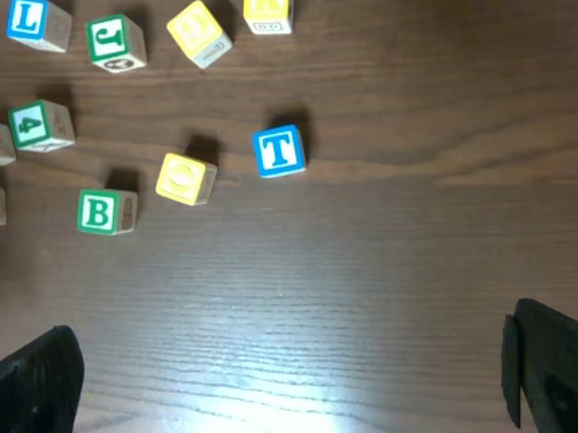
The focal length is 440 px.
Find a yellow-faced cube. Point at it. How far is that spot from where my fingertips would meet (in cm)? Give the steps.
Where the fingertips would meet: at (279, 349), depth ≈ 9.5 cm
Yellow-faced cube: at (187, 178), depth ≈ 29.9 cm
Forward = object depth - fingertip depth = 29.9 - 9.5 = 20.4 cm
Right of the fingertips ≈ -6.4 cm
Down from the fingertips ≈ -4.2 cm
Straight-line distance = sqrt(forward^2 + right^2 + down^2) = sqrt(20.4^2 + (-6.4)^2 + (-4.2)^2) = 21.8 cm
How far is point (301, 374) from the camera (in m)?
0.319
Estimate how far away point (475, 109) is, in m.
0.301
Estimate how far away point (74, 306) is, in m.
0.344
